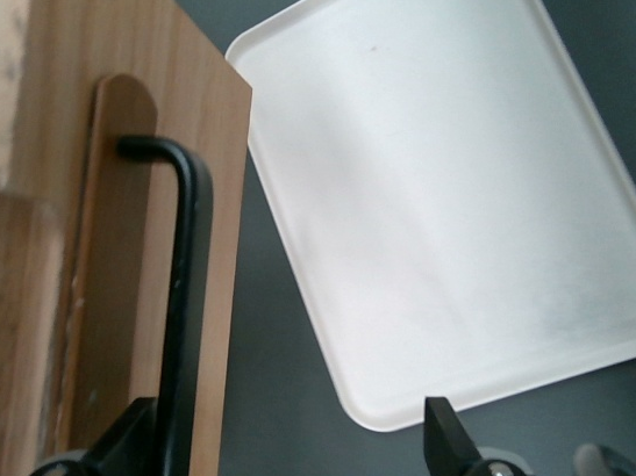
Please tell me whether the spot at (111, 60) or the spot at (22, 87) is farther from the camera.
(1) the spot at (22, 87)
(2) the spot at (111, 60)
(2) the spot at (111, 60)
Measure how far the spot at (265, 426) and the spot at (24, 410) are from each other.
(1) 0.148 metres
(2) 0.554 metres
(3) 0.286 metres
(3) 0.286 metres
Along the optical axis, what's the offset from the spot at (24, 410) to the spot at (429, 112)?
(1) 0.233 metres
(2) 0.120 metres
(1) 0.233 metres
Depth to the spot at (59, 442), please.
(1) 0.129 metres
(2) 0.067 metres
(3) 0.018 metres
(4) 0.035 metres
(1) 0.129 metres
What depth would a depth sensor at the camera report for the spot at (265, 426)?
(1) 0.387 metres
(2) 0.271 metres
(1) 0.387 metres
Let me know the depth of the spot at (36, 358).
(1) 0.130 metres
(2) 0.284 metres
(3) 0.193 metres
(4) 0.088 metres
(1) 0.130 metres
